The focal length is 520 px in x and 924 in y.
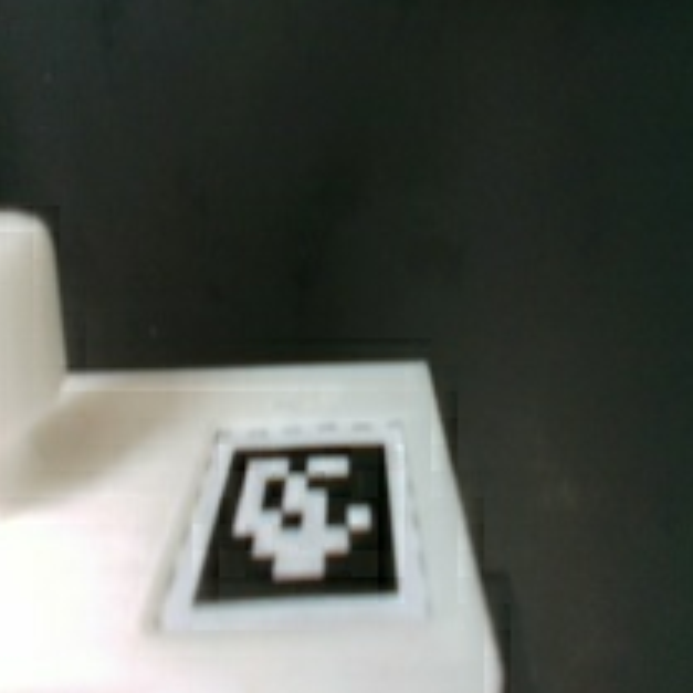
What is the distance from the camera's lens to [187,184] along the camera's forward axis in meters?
0.127

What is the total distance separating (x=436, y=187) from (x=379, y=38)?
2.4cm

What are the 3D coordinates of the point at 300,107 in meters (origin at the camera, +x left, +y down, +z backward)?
(0.011, -0.032, -0.122)

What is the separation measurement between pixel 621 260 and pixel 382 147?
6.0cm

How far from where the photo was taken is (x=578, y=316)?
0.129m

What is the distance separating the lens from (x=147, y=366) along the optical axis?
137mm

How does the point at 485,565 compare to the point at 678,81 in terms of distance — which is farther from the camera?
the point at 485,565

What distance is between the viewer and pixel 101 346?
0.447 feet

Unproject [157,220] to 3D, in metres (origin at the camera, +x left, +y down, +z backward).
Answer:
(0.046, -0.017, -0.129)

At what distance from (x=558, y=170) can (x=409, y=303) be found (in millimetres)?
39

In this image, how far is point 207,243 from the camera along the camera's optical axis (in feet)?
0.426

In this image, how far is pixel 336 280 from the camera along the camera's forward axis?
0.130m

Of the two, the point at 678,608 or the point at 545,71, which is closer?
the point at 545,71

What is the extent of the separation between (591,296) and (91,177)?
12.3cm

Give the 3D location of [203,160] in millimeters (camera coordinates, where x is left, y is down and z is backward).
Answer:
(34, -25, -126)

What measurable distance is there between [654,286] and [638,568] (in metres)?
0.045

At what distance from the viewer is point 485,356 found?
13.2 cm

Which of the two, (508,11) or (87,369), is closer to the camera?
(508,11)

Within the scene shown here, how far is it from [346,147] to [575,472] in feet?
0.251

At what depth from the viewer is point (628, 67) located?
0.118m

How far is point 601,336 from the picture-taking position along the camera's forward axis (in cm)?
13.0
